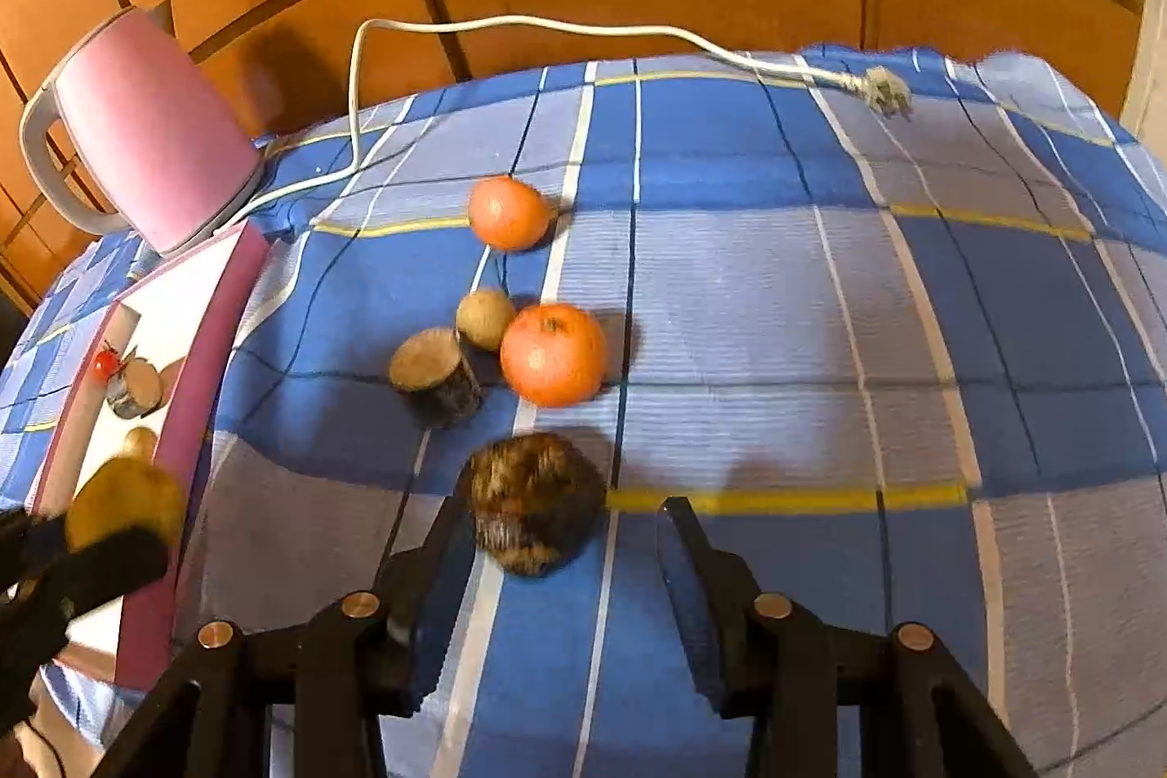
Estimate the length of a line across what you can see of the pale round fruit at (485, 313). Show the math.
Physical span ≈ 2.6 cm
Endpoints: (471, 342), (498, 288)
Apparent span = √((498 − 471)² + (342 − 288)²) = 60 px
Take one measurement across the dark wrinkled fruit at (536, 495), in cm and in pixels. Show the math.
Physical span ≈ 4.4 cm
Endpoints: (525, 435), (551, 571)
Apparent span = √((551 − 525)² + (571 − 435)²) = 138 px
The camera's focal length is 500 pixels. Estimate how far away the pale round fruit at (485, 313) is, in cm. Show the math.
Distance = focal length × physical span ÷ apparent span = 500 × 2.6 ÷ 60 = 21.7 cm
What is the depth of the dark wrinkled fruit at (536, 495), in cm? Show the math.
Distance = focal length × physical span ÷ apparent span = 500 × 4.4 ÷ 138 = 15.9 cm
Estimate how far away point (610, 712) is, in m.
0.123
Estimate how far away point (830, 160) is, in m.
0.242
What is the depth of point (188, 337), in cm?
27.5
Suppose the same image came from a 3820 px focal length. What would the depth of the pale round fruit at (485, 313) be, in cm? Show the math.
Distance = focal length × physical span ÷ apparent span = 3820 × 2.6 ÷ 60 = 165.5 cm
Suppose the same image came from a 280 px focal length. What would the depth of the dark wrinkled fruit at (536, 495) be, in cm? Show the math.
Distance = focal length × physical span ÷ apparent span = 280 × 4.4 ÷ 138 = 8.9 cm
